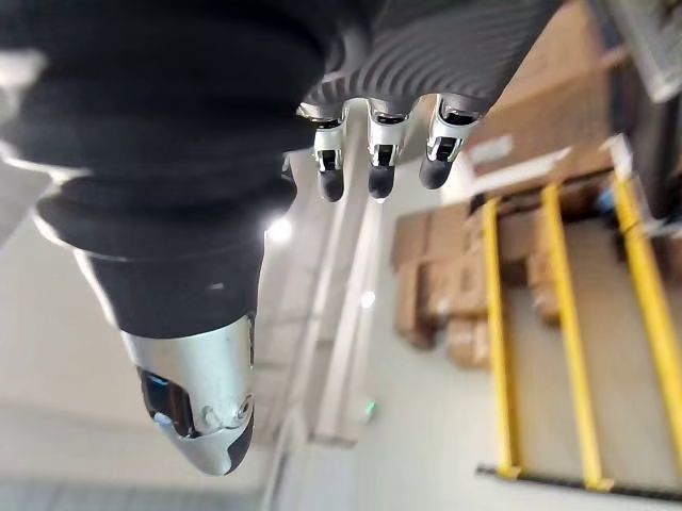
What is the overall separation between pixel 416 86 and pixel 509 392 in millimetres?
1391

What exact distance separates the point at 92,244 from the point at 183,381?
0.113 feet

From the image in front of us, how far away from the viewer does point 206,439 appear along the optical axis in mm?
80

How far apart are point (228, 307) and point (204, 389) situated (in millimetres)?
23

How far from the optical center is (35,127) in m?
0.04

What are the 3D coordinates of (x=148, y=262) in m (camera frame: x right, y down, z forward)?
(-0.029, -0.001, 0.051)

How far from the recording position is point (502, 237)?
1.37 m

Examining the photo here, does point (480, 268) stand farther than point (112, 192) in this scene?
Yes

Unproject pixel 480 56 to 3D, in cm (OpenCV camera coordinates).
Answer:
(2.7, -3.8, 5.9)

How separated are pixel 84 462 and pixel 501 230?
204.9 cm

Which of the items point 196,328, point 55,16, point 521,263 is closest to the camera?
point 55,16

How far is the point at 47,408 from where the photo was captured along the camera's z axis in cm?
133.6

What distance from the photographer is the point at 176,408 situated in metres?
0.07

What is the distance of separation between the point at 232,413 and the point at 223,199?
55mm

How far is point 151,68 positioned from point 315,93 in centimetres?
3.2

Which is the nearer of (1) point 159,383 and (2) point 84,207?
(2) point 84,207

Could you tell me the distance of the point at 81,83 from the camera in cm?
3.5

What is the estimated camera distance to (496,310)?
3.954 ft

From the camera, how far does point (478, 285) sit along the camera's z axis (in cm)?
140.4

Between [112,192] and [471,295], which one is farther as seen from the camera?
[471,295]

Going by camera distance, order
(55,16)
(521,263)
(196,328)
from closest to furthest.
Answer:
(55,16) → (196,328) → (521,263)

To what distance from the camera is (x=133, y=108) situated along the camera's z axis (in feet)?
0.12

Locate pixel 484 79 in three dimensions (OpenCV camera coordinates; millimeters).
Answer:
(30, -38, 65)
